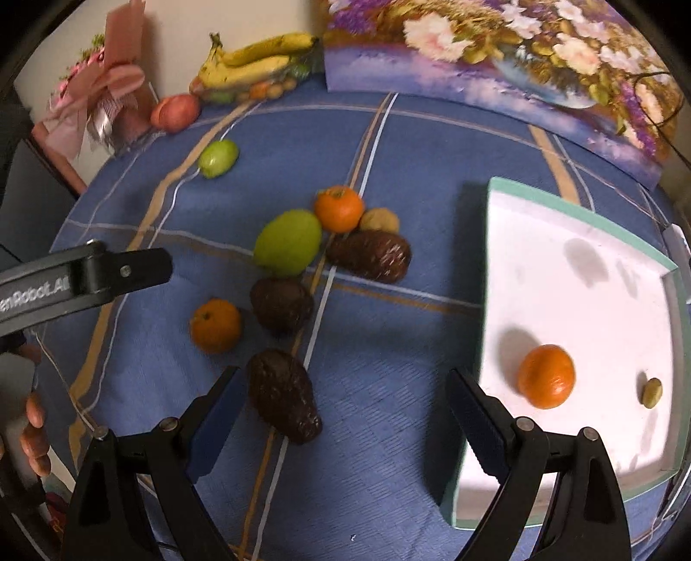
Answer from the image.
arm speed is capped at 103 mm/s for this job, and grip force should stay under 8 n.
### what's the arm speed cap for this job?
the arm speed is capped at 103 mm/s.

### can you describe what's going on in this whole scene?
a gripper is reaching over a table covered with a cloth, where various fruits are spread out. a shallow tray on the right already has a couple of pieces in it. at the back there are bananas, a floral picture and something with a pink bow.

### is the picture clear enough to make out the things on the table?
yes, it's lit well enough and the main items are easy to make out.

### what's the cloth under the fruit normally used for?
covering and protecting a table

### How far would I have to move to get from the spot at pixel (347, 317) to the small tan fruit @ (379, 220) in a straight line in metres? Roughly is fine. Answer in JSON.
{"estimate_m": 0.07}

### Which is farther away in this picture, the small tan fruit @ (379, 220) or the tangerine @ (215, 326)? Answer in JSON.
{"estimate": "small tan fruit"}

